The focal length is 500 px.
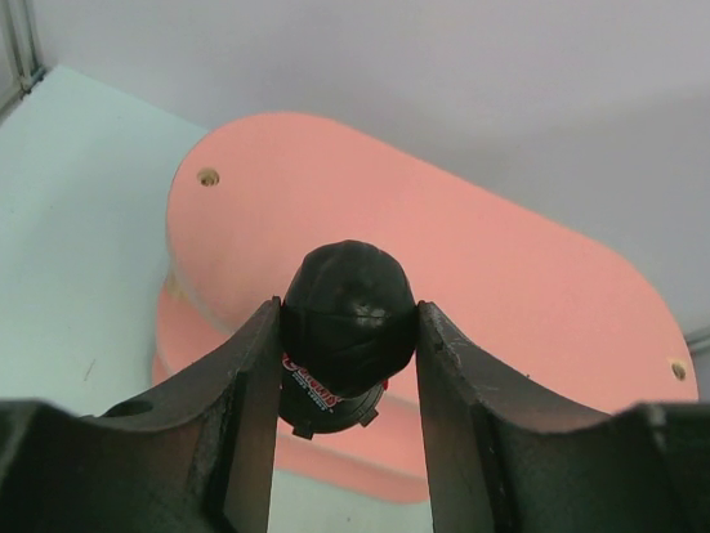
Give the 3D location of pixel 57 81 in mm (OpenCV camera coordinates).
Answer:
(-421, -262, 703)

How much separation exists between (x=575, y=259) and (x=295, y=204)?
228mm

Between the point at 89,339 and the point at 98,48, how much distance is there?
0.398m

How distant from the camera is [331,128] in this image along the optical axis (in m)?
0.360

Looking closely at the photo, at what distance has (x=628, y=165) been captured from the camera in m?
0.648

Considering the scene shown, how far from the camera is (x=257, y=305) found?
0.913ft

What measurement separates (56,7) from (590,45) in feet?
2.141

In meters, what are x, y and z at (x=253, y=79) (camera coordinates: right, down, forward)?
(-0.135, -0.249, 0.663)

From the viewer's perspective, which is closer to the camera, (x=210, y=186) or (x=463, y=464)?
(x=463, y=464)

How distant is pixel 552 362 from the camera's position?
338 mm

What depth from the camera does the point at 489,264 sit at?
35.7cm

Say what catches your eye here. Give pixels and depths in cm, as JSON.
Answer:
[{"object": "pink shelf", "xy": [496, 264], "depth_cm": 36.0}, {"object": "black-headed figurine", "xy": [349, 310], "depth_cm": 13.6}]

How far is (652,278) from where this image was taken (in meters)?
0.826

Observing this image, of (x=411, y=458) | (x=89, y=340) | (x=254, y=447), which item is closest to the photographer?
(x=254, y=447)

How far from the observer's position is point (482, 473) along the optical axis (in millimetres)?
74

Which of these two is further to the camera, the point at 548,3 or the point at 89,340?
the point at 89,340

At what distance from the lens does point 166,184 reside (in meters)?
0.696

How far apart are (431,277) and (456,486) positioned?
0.242 meters
